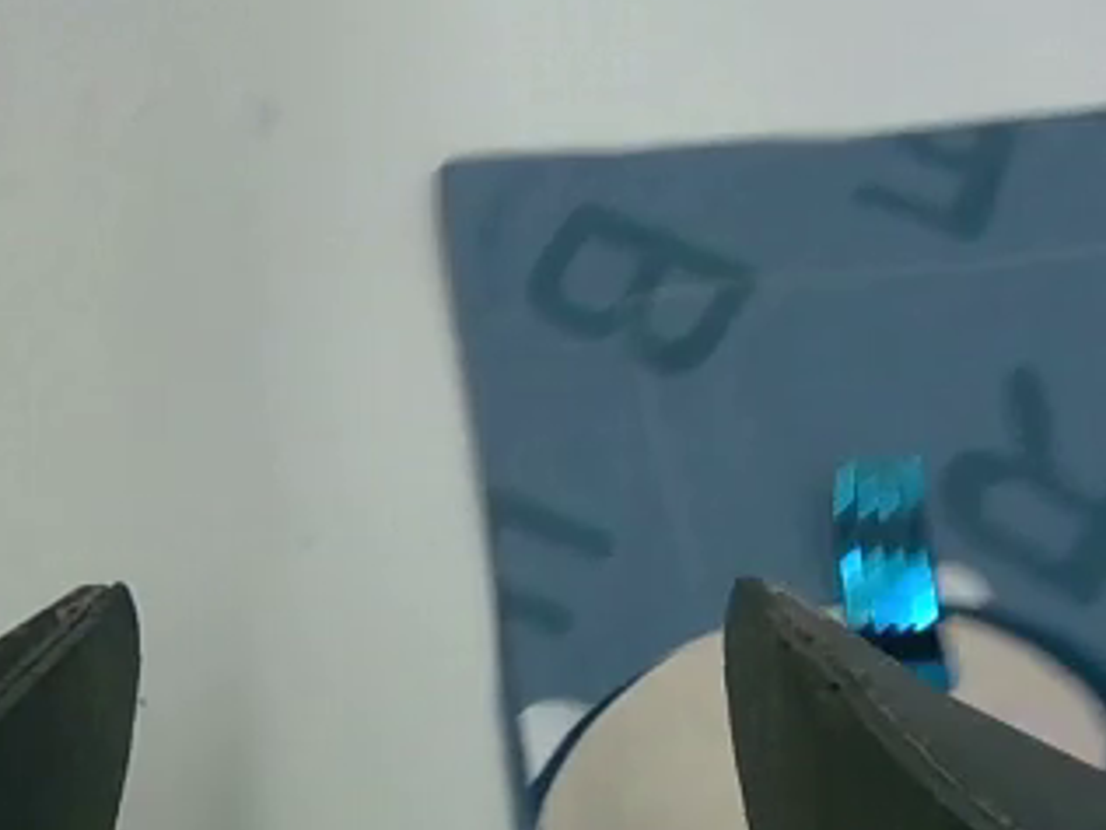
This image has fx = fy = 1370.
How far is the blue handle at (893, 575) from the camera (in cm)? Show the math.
Physical span ≈ 2.4 cm
Endpoints: (833, 582), (934, 571)
Span in pixels = sqrt((934 - 833)^2 + (582 - 571)^2) = 102 px
Depth = focal length * physical span / span in pixels = 1370 * 2.4 / 102 = 32.2 cm
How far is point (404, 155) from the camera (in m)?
0.40
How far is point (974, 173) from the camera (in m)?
0.39
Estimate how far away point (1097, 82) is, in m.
0.41
